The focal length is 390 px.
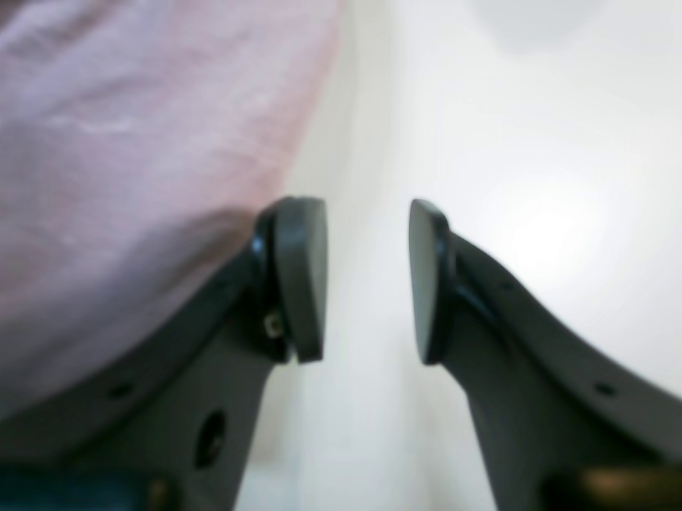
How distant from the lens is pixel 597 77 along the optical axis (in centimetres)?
19.5

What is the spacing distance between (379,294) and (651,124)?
0.175 m

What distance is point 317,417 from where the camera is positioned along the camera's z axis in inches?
6.83

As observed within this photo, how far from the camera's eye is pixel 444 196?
7.20 inches

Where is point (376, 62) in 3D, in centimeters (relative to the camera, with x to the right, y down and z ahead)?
(1.7, -9.0, 18.2)

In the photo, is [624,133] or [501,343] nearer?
[501,343]

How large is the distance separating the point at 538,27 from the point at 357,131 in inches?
4.38

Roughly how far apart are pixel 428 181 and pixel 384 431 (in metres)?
0.118

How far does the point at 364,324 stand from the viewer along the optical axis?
0.581 feet

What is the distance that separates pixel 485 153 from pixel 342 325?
0.108m

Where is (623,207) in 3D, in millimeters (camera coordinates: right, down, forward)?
(149, -25, 194)

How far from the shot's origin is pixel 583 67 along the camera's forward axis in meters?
0.194

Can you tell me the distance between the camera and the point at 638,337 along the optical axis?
0.194m

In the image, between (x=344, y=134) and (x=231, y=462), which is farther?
(x=344, y=134)

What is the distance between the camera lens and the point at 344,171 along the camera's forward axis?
0.584 feet

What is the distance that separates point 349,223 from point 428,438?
0.350 feet

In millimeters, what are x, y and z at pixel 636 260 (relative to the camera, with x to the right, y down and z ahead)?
(156, 2, 195)

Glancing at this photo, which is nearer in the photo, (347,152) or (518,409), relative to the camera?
(518,409)

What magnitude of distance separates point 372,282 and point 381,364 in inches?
1.50

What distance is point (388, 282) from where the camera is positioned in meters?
0.179

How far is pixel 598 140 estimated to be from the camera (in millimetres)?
194
